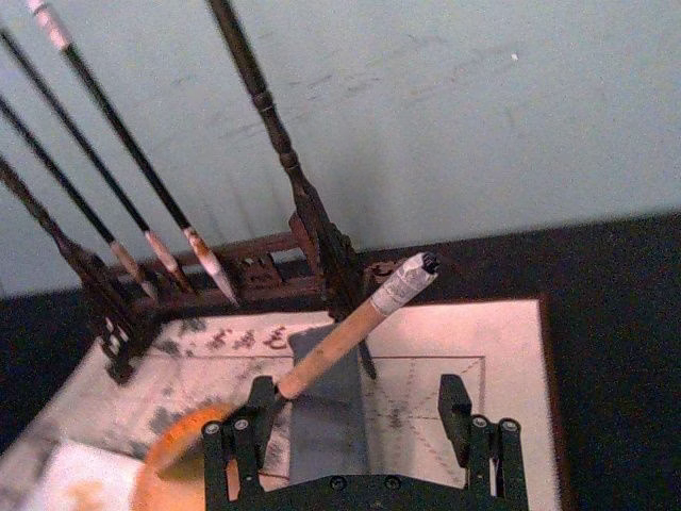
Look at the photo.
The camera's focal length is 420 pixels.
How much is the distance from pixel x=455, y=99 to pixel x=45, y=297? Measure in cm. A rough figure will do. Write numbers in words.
seventy-two centimetres

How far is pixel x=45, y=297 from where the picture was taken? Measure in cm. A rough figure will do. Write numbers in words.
seventy centimetres

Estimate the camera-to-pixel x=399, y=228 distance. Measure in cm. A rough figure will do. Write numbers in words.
forty-three centimetres

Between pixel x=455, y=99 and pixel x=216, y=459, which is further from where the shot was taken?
pixel x=455, y=99

